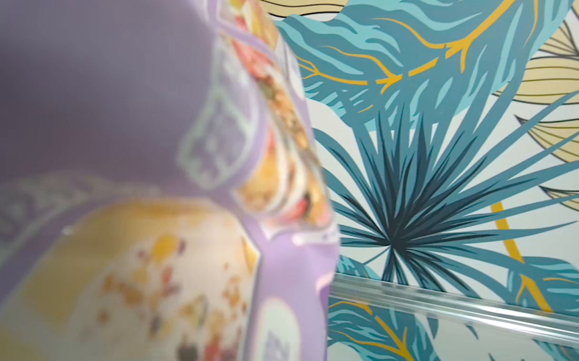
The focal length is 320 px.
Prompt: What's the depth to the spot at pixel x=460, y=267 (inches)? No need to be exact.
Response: 27 in from the camera.

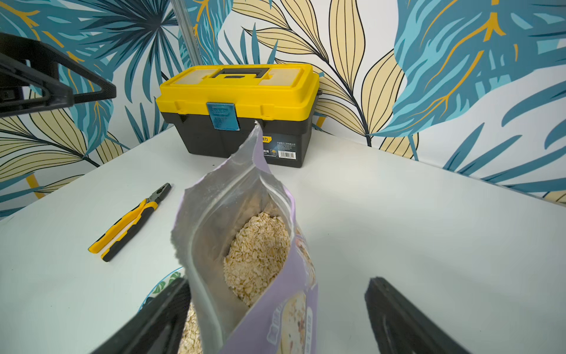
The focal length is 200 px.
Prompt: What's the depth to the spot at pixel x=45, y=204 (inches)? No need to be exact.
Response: 19 in from the camera.

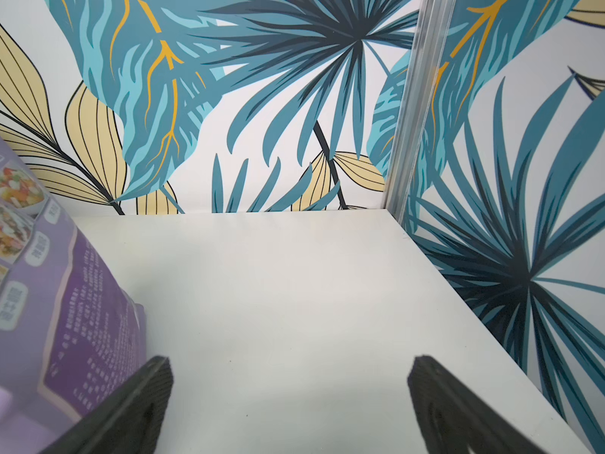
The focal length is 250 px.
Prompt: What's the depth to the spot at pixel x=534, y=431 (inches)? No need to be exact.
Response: 8 in from the camera.

